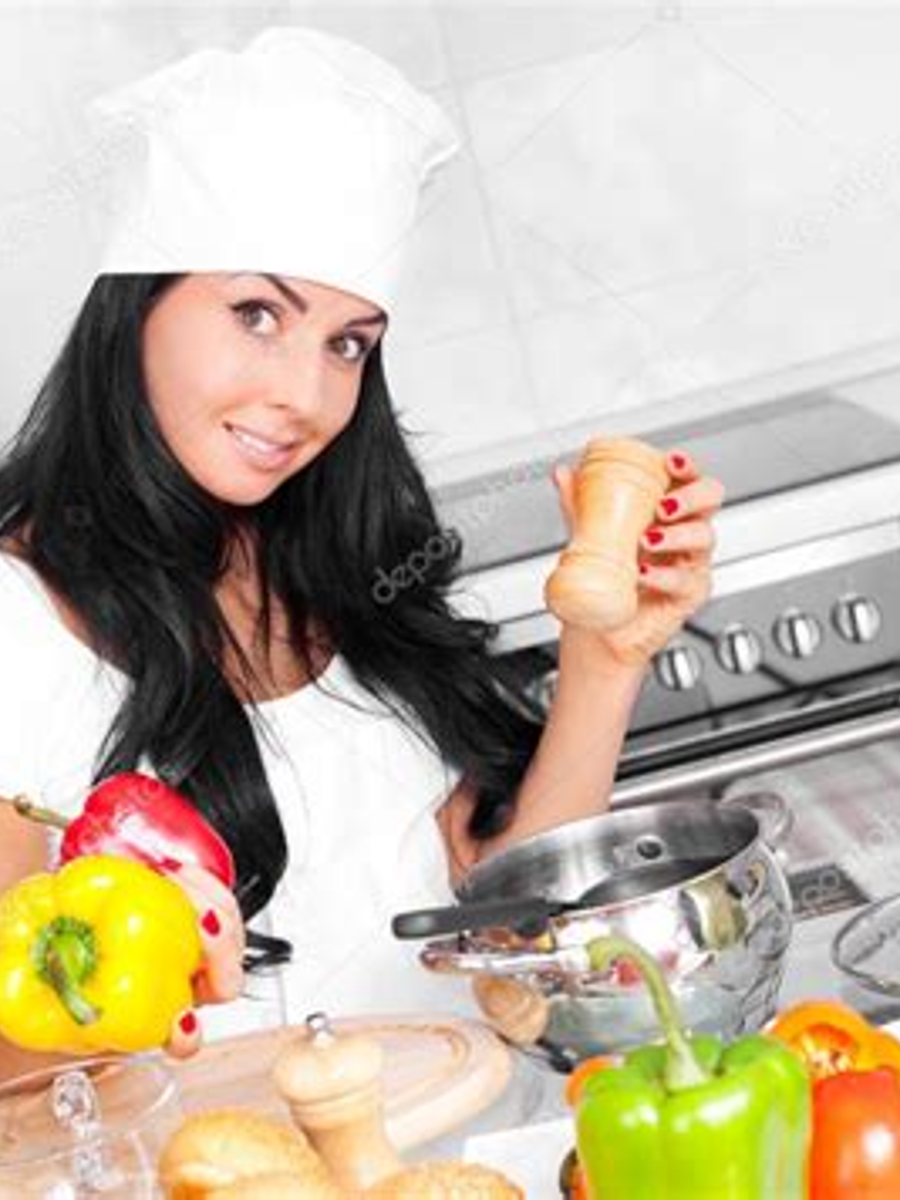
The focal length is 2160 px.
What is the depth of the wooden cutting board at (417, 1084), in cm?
108.7
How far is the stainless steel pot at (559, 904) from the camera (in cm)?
101.8
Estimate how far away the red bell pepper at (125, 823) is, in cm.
120.0
